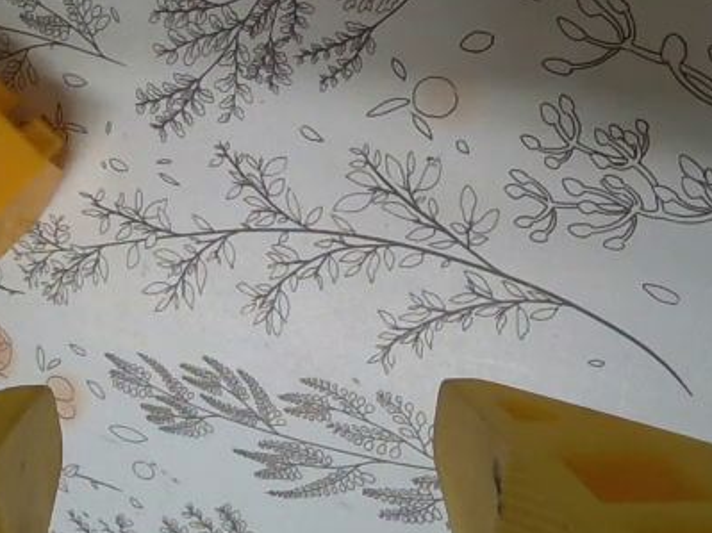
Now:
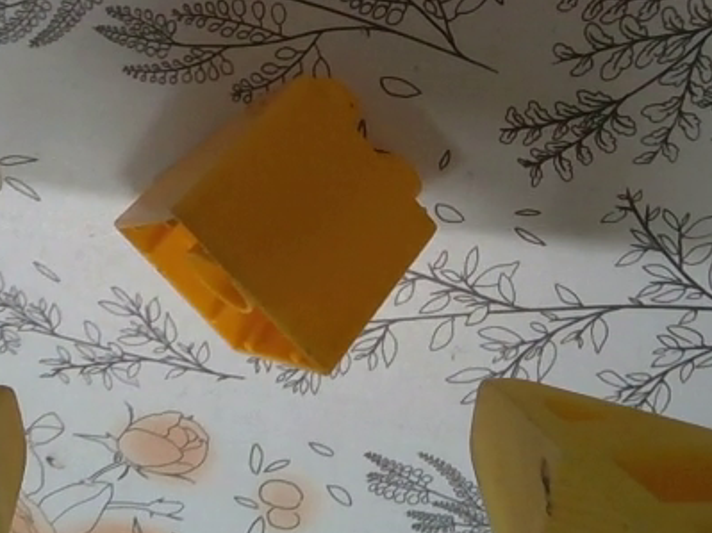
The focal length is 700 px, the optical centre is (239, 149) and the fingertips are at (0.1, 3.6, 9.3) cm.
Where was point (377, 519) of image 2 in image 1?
[123, 411]
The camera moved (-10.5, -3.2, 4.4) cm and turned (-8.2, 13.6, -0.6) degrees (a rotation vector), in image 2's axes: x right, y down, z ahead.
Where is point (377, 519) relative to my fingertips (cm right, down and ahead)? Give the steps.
Same point in image 1: (123, 411)
Lens distortion: small
With the camera's turn undone = (123, 411) rotated by (8.2, -13.6, 0.6) degrees = (-52, 313)
Shift in x = -52 − 377 = -429 px
Pixels from centre = -52 − 239 = -291 px
Depth = (focal length × move right − pixels from centre × move ahead) / shift = (700 × (-10.5) − (-291) × 4.4) / (-429) = (-7350 − (-1280.4)) / (-429) = -6069.6 / (-429) = 14.1 cm
Right of the camera = (x − centre x) × depth / focal length = (377 − 239) × 14.1 / 700 = 2.8 cm
Down from the camera = (y − centre y) × depth / focal length = (519 − 149) × 14.1 / 700 = 7.5 cm
Offset = (right, down, depth) − fingertips = (2.8, 7.5, 14.1) − (0.1, 3.6, 9.3) = (2.7, 3.9, 4.8) cm
Is that point where the fingertips would close? no
